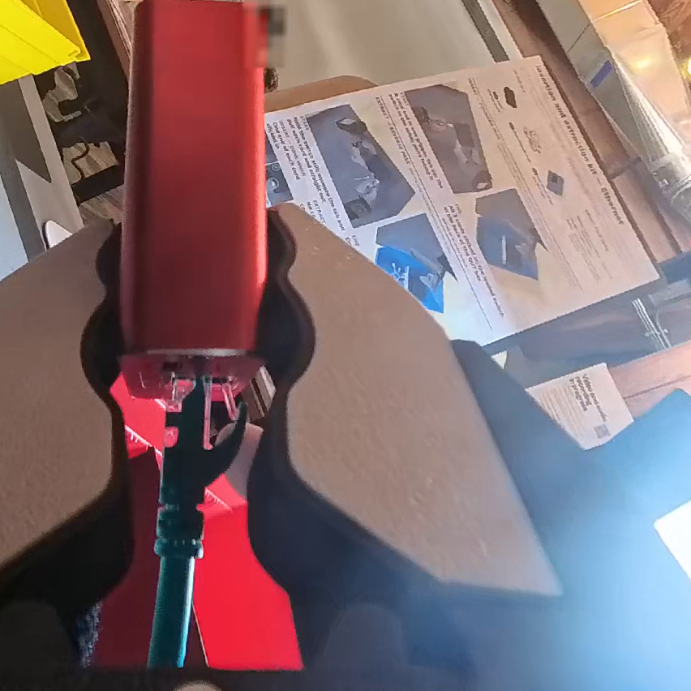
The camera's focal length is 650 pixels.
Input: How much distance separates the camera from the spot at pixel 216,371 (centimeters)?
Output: 10.8 centimeters.
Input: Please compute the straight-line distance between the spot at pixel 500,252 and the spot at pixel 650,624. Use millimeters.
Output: 646 millimeters.
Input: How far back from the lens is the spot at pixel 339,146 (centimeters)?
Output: 64.5 centimeters.
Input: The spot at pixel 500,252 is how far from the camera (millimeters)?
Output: 694 millimeters.
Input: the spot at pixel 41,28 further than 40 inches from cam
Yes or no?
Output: No.
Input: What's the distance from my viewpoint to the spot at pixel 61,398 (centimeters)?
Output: 7.9 centimeters.
